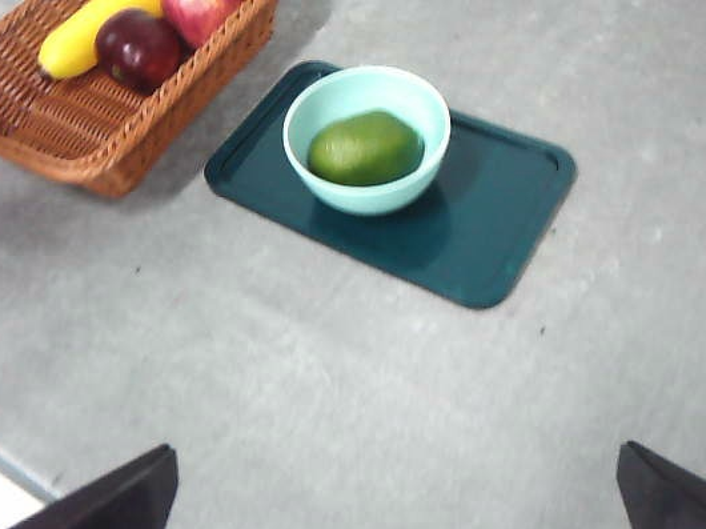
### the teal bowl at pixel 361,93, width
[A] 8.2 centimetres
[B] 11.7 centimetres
[B] 11.7 centimetres

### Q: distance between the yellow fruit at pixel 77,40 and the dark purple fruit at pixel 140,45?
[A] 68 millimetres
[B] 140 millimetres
[A] 68 millimetres

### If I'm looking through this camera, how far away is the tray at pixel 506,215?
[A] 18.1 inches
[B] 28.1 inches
[A] 18.1 inches

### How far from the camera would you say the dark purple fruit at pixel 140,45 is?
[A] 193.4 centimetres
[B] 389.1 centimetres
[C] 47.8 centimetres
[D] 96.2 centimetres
[C] 47.8 centimetres

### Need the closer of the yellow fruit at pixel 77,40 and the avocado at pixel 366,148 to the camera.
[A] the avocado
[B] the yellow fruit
[A] the avocado

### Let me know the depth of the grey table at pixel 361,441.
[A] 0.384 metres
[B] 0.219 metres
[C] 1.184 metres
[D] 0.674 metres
[A] 0.384 metres

